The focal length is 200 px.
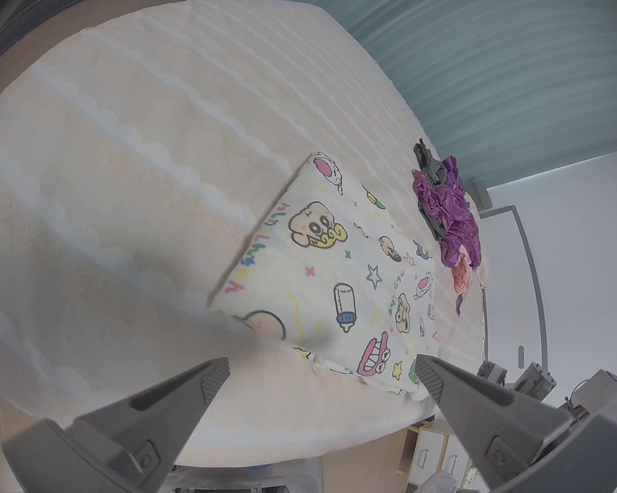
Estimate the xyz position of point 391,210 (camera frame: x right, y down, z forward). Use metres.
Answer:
(0.147, -0.067, 0.339)

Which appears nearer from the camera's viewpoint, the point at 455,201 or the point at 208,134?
the point at 208,134

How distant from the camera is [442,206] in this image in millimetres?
506

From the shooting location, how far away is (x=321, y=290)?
134mm

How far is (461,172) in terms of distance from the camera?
152.9cm

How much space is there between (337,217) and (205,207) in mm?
108

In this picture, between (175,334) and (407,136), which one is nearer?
(175,334)

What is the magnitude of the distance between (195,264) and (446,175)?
70.8cm

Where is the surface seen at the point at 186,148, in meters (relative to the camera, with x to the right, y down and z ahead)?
(-0.098, -0.079, 0.138)

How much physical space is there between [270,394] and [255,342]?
42 mm

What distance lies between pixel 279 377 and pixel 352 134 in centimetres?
37.1

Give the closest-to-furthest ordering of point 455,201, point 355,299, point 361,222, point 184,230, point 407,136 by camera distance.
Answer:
point 184,230, point 355,299, point 361,222, point 455,201, point 407,136

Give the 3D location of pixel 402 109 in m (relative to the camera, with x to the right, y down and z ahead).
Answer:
(0.420, -0.644, 0.767)

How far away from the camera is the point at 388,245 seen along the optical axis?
22.5cm

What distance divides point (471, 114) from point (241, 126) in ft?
5.700

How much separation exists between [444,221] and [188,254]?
61.4 cm

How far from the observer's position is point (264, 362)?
12.9 cm

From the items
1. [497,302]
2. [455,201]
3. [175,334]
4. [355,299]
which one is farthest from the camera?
[497,302]

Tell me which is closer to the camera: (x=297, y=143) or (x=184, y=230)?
(x=184, y=230)

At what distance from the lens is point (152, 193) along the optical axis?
4.42 inches

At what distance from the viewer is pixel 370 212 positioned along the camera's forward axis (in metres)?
0.222

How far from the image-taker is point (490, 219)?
136.9 cm

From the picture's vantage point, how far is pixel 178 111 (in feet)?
0.458
